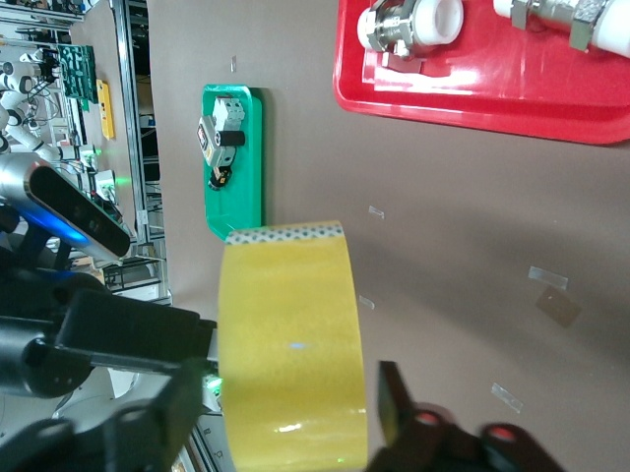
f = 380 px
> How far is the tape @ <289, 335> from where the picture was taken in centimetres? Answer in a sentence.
Along the camera's viewing axis, the tape @ <289, 335> is 14.4 cm out.
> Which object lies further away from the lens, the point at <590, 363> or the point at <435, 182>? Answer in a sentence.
Comparing how far the point at <590, 363> and the point at <435, 182> are from the camera, the farther is the point at <435, 182>.
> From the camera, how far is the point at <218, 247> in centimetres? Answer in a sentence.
Along the camera's viewing axis, the point at <218, 247> is 100.7 cm out.
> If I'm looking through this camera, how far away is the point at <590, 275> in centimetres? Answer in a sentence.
The camera depth at the point at <590, 275> is 29.3 cm.
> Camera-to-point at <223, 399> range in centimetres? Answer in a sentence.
The distance between the camera and the point at <223, 399> comes out to 14.2 cm.
